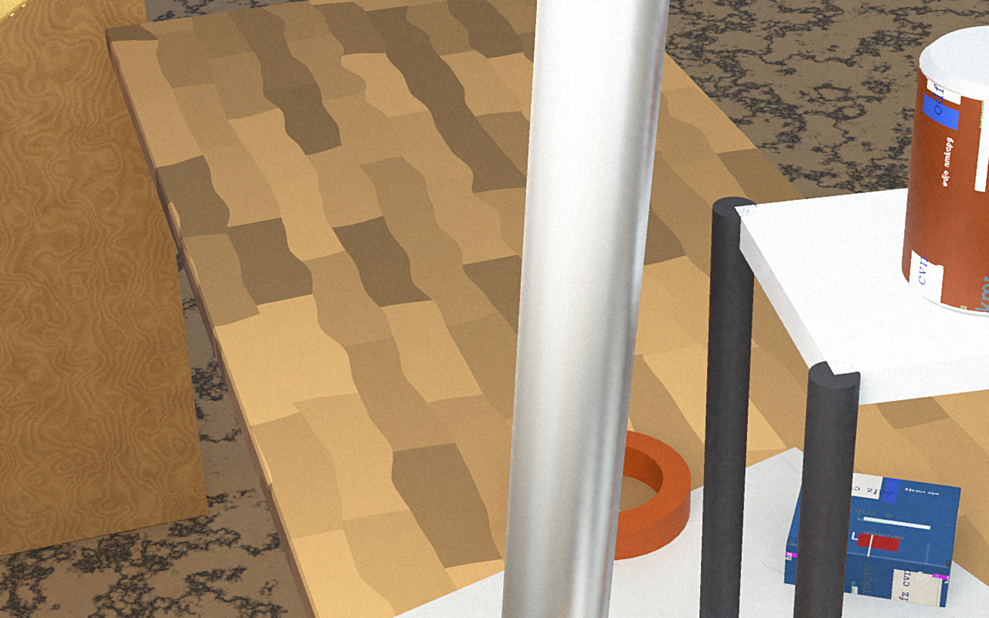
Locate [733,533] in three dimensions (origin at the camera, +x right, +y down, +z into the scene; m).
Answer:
(0.127, 0.119, 1.066)

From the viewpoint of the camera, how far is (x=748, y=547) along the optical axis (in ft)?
4.150

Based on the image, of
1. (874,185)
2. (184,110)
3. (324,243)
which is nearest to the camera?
(324,243)

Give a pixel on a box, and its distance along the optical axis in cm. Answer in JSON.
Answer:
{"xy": [895, 540], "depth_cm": 121.6}

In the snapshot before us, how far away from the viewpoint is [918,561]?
3.931 feet

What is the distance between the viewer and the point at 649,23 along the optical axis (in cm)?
70.7

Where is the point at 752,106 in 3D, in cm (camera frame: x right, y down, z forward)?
(43.6, -34.1, 339.1)

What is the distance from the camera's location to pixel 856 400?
845mm

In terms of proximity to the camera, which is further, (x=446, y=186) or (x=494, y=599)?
(x=446, y=186)

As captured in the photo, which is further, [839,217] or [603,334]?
[839,217]

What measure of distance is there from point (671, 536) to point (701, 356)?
222mm

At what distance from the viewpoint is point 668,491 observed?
4.191ft

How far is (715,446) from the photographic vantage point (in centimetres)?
103.8

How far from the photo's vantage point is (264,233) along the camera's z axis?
5.373 feet

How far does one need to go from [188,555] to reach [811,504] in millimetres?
1601

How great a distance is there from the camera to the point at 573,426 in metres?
0.801

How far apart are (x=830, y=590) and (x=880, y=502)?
368mm

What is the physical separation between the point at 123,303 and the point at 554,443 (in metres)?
1.523
